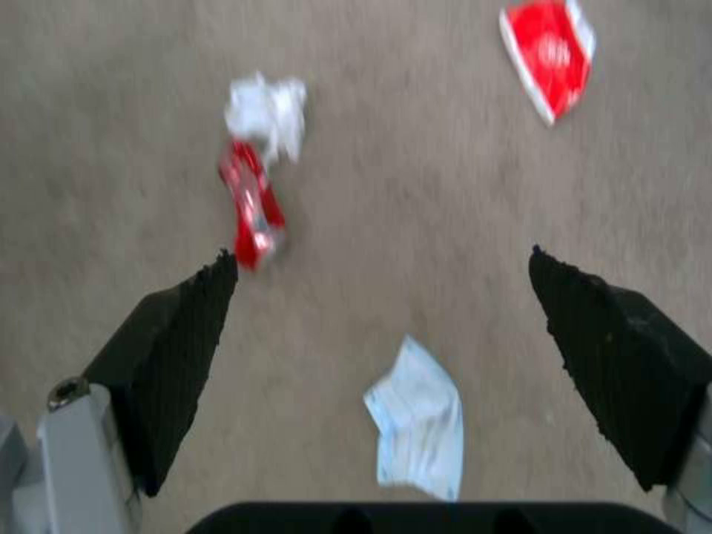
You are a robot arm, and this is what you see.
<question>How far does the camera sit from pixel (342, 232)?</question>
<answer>48 cm</answer>
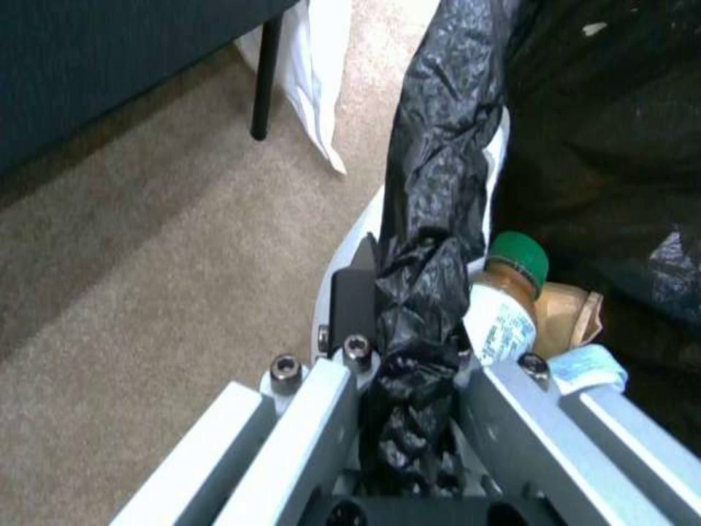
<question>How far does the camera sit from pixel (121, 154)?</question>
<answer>49 cm</answer>
